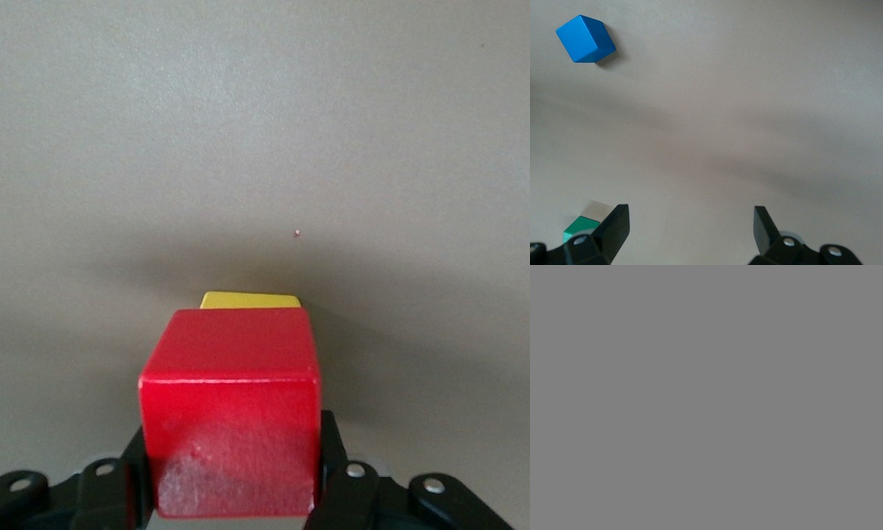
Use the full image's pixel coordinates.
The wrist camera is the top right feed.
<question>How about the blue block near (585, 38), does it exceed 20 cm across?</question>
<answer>no</answer>
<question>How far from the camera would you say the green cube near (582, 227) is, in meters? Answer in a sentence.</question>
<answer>Looking through the camera, the green cube near (582, 227) is about 0.45 m away.</answer>
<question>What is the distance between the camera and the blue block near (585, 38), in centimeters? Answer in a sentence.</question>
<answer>Relative to the camera, the blue block near (585, 38) sits at a depth of 31 cm.</answer>
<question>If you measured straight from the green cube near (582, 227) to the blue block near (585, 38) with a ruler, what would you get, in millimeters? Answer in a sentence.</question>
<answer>The Euclidean distance from the green cube near (582, 227) to the blue block near (585, 38) measures 382 mm.</answer>
